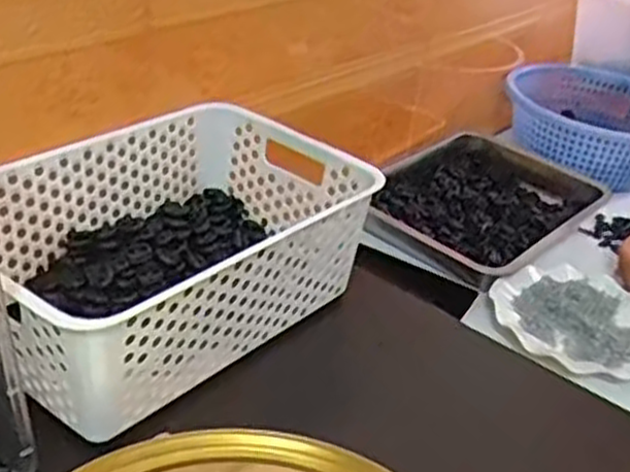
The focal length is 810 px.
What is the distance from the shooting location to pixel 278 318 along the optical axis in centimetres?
63.2

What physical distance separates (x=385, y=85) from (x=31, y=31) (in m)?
0.628

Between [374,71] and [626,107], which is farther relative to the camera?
[626,107]

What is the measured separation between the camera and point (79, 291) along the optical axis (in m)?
0.634

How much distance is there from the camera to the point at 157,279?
65.2 cm

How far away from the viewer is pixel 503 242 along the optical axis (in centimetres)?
98.1

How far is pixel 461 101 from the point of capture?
143.1 cm

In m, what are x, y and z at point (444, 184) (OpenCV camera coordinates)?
(0.178, -0.070, 1.106)

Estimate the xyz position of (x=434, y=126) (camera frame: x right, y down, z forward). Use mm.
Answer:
(178, -164, 1206)

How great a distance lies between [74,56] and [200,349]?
0.249 m

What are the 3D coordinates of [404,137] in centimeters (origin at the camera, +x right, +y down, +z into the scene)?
(12.9, -14.2, 116.7)

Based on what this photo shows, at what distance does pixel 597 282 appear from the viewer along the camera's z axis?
0.928m

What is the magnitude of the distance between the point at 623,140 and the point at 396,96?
1.053 ft

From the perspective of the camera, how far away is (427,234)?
955 mm

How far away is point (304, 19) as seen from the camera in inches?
71.82

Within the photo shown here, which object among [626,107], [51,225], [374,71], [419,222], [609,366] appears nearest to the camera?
[51,225]

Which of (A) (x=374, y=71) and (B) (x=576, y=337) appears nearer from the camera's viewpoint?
(B) (x=576, y=337)

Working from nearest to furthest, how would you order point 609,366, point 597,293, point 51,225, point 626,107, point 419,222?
point 51,225 → point 609,366 → point 597,293 → point 419,222 → point 626,107

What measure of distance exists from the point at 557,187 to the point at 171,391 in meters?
0.790

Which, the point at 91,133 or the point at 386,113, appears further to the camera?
the point at 386,113

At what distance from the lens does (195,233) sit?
708mm

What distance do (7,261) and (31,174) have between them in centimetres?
7.1

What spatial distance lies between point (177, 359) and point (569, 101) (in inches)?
41.78
